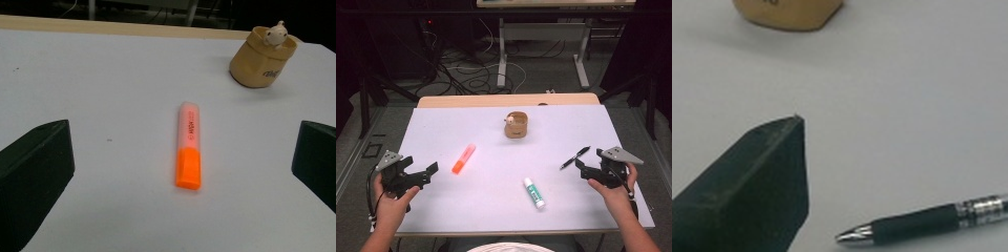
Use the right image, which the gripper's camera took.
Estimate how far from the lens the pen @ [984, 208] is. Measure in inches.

7.4 in

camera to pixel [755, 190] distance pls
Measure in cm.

7.7 cm

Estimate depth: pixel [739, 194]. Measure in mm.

73 mm

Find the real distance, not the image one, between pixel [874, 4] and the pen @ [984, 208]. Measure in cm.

21.2 cm

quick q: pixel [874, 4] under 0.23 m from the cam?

No

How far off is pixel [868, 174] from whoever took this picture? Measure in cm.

22.7 cm

